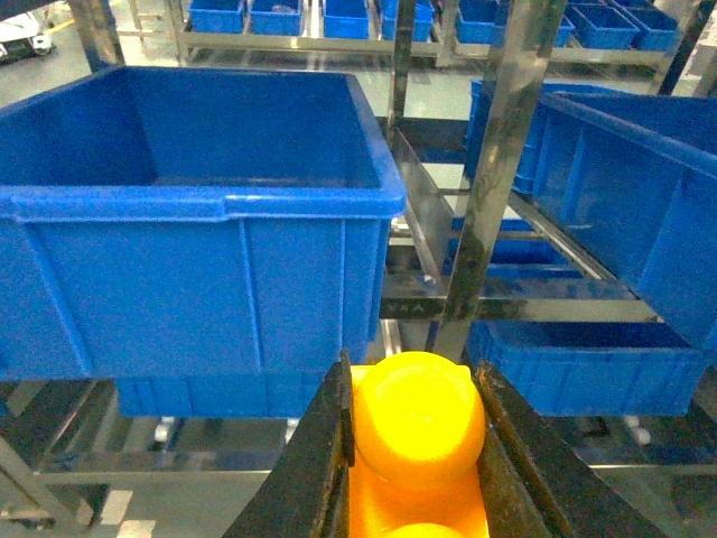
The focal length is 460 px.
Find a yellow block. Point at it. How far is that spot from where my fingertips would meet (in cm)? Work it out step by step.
Where the fingertips would meet: pixel (409, 383), depth ≈ 10.0 cm
Yellow block: pixel (417, 419), depth ≈ 8.4 cm
Ahead = object depth − fingertip depth = 8.4 − 10.0 = -1.6 cm
Right of the fingertips ≈ 0.0 cm
Down from the fingertips ≈ 0.3 cm
Straight-line distance = √(ahead² + right² + down²) = √((-1.6)² + 0.0² + 0.3²) = 1.6 cm
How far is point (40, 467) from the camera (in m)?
0.755
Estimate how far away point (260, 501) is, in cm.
6.4
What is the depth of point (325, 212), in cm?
28.4
